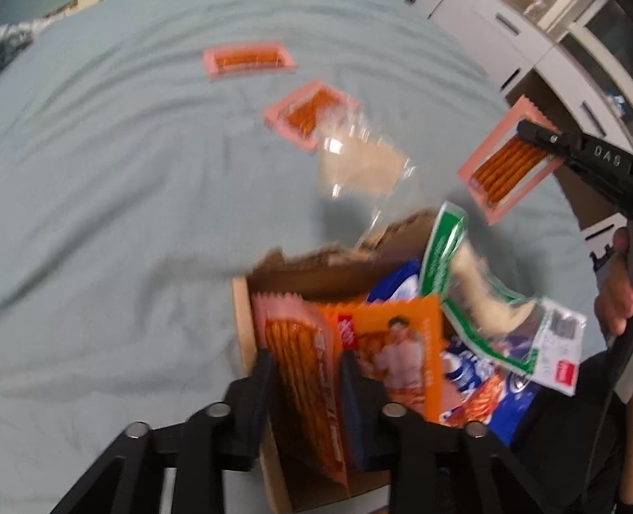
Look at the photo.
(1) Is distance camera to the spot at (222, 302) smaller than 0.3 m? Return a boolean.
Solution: true
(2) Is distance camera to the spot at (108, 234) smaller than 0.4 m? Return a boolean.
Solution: true
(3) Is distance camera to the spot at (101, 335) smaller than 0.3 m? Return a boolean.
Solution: true
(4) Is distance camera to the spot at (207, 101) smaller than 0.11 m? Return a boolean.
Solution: false
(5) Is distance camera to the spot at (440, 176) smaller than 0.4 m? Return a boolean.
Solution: true
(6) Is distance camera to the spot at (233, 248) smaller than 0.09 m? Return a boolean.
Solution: false
